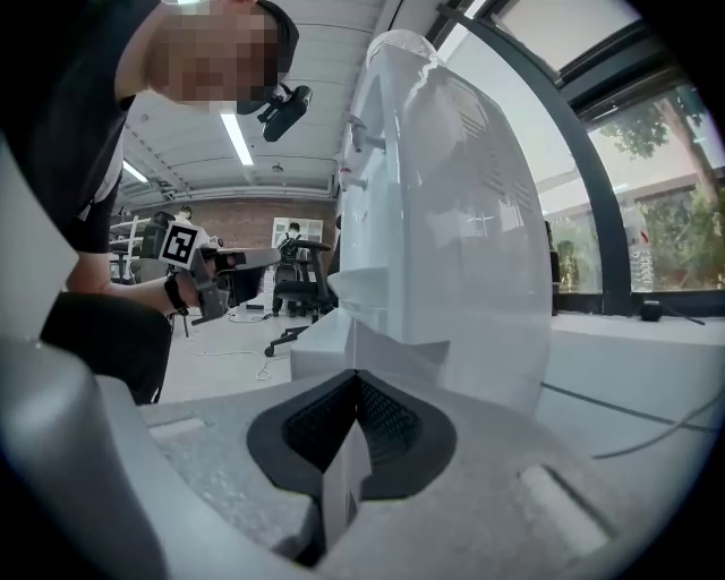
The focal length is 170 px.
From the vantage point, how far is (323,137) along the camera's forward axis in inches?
85.59

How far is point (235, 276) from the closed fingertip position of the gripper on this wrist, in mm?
252

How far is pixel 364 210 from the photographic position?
316 millimetres

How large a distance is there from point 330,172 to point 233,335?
3.350 meters

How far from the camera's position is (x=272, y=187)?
3.008 metres

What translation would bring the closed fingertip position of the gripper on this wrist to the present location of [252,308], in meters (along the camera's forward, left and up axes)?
(3.087, 2.247, -0.393)

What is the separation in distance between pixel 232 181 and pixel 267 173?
2.992 feet

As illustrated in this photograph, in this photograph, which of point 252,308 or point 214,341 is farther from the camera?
point 252,308

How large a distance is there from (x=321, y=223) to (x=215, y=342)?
2.962 m

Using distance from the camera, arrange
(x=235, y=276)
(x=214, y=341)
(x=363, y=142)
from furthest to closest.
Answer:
(x=214, y=341) → (x=235, y=276) → (x=363, y=142)

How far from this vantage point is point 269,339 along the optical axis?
1346mm

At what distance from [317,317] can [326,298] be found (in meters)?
0.308

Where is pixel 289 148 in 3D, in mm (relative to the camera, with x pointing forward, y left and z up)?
(2340, 1223, 2376)

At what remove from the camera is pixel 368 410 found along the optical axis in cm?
9.2

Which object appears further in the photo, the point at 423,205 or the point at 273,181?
the point at 273,181

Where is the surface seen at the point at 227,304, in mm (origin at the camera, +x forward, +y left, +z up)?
(229, 210, -27)

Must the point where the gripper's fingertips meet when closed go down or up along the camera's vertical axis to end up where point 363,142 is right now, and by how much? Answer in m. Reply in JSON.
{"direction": "up", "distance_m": 0.255}

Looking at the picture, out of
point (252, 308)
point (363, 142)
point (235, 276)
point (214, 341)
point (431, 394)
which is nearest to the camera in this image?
point (431, 394)

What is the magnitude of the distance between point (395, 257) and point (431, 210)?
5.0cm

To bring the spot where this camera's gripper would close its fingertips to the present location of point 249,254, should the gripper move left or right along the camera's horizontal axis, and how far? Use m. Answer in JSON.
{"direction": "left", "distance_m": 0.158}

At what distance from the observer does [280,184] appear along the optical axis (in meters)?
3.299

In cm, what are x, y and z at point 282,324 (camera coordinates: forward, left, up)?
(198.1, 96.3, -46.1)

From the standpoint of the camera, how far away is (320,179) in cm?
329.2

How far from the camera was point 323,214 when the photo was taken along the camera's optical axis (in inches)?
141.84

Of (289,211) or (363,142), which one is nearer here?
(363,142)

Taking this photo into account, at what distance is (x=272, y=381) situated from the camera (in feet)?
2.336
